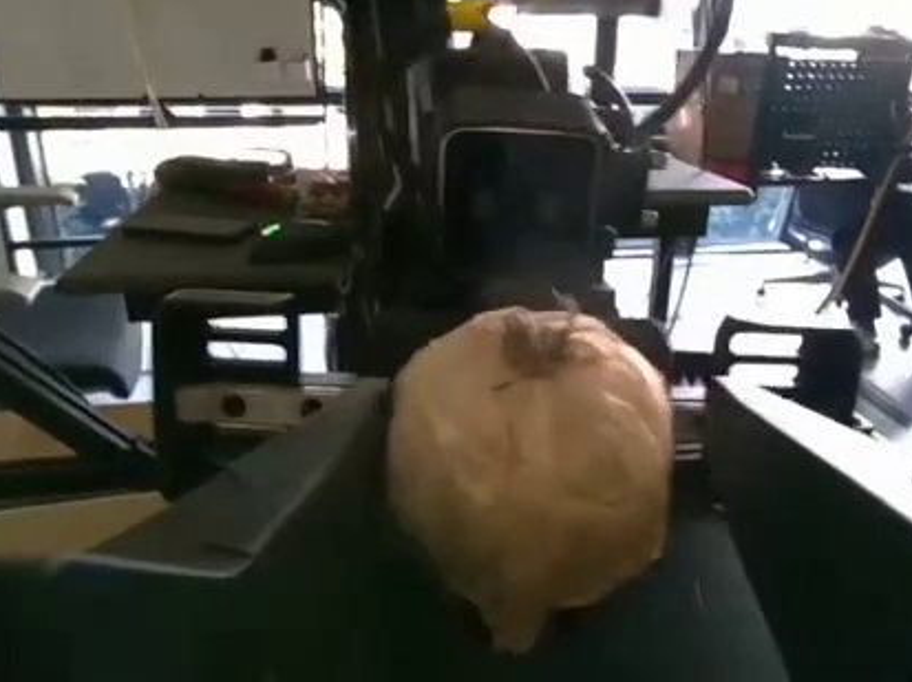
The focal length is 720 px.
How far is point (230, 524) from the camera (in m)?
0.063
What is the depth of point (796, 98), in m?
2.203
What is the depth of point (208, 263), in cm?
80.2
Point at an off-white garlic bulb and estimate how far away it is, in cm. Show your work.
Location: (533, 413)
Endpoints: (451, 332), (620, 583)
Size in pixels = √((620 − 451)² + (583 − 332)²) = 303 px
True size ≈ 4.2 cm
Distance from the camera = focal length × true size ÷ size in pixels = 720 × 4.2 ÷ 303 = 10.0 cm
